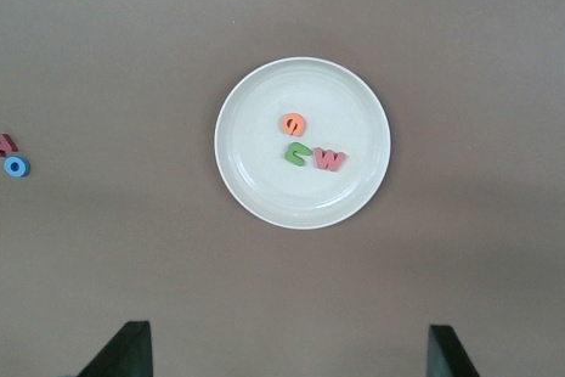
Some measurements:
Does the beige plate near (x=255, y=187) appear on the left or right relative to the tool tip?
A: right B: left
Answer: B: left
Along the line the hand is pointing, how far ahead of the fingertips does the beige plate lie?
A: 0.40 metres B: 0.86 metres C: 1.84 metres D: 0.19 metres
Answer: A: 0.40 metres
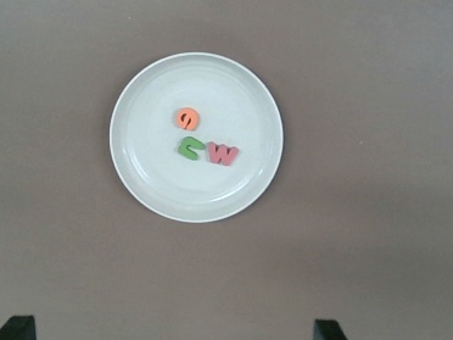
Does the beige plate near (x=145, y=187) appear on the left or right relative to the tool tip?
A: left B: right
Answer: A: left
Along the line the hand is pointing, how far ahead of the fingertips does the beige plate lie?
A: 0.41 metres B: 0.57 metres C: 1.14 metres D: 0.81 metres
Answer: A: 0.41 metres
